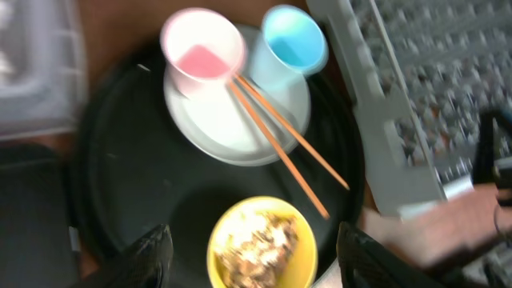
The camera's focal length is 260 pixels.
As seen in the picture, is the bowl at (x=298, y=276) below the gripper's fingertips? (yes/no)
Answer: Yes
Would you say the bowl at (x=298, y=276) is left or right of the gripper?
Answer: Right
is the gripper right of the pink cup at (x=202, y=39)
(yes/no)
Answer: Yes
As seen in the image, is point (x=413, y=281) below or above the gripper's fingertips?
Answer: Below
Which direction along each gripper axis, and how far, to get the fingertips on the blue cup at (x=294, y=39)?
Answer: Right: 0.045 m / up: 0.048 m / forward: 0.267 m
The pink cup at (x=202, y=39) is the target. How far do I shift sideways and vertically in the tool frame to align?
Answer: Left: 0.057 m / up: 0.052 m
